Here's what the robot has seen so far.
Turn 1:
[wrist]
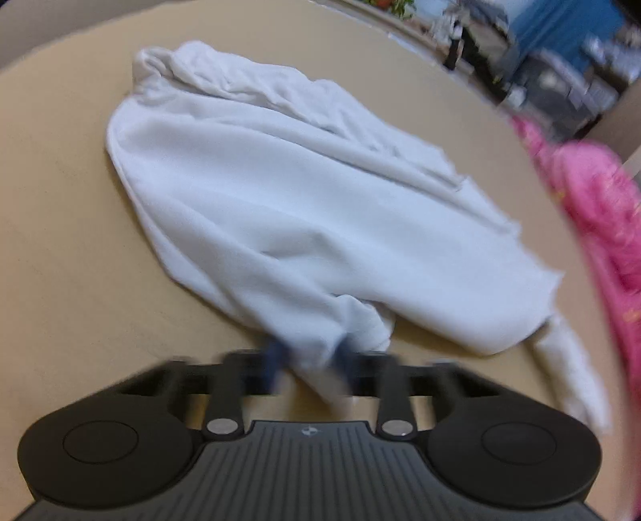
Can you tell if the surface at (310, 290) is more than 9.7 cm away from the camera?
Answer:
Yes.
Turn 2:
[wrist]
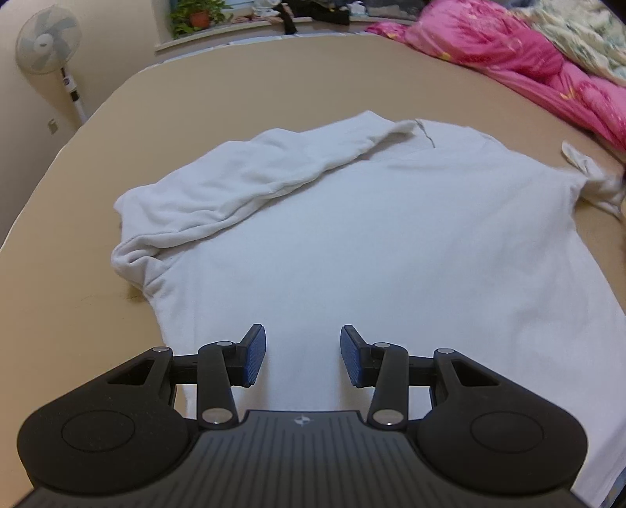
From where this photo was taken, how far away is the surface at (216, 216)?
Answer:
26.3 cm.
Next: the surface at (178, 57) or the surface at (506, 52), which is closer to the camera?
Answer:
The surface at (506, 52).
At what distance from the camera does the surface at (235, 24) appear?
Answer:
150.8 cm.
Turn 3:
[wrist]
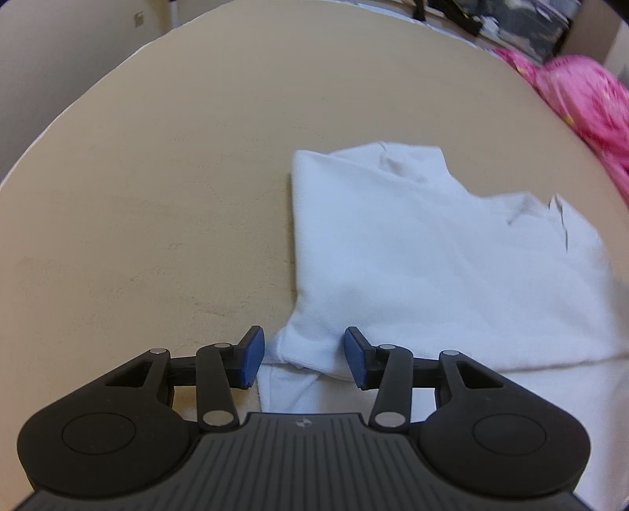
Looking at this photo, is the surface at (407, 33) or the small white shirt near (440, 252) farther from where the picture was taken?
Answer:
The surface at (407, 33).
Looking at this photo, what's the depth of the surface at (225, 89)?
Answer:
35.0 cm.
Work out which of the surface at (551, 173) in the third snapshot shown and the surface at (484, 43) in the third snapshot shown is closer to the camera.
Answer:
The surface at (551, 173) in the third snapshot shown.
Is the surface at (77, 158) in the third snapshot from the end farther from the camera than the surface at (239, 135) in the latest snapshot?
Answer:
No.
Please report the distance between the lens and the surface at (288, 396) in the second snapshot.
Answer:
16.2 cm.
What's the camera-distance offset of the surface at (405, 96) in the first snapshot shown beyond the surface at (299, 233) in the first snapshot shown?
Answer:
28.9 cm.
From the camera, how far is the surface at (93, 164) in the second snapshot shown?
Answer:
46.7 cm.
